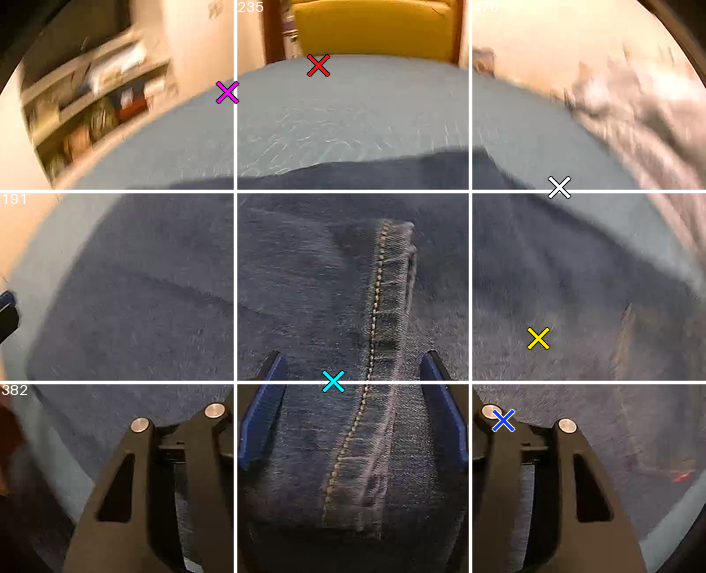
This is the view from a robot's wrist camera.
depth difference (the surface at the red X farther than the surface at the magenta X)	161 mm.
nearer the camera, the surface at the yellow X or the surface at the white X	The surface at the yellow X.
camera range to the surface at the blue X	59 mm.
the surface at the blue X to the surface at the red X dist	1094 mm.
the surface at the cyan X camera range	103 mm.
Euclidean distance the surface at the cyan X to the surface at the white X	346 mm.
